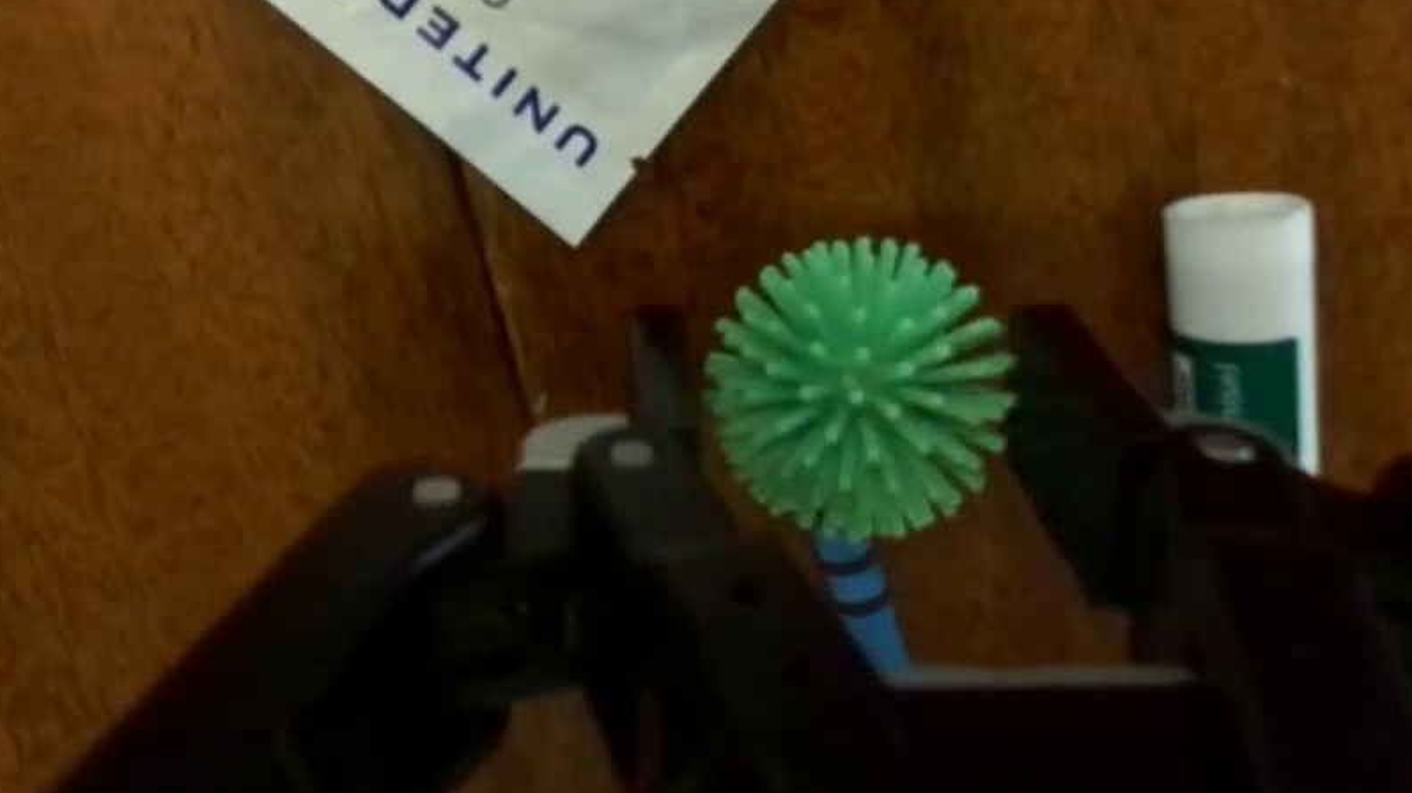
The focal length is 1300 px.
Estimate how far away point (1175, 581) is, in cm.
10.6
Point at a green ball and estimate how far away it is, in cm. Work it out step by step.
Pixel: (860, 402)
Edge pixels: (723, 445), (1000, 331)
Size in pixels = sqrt((1000 - 723)^2 + (445 - 331)^2) = 300 px
Physical size: about 3.7 cm
Distance = focal length * physical size / size in pixels = 1300 * 3.7 / 300 = 16.0 cm
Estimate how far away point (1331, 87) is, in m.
0.186
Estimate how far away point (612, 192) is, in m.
0.178
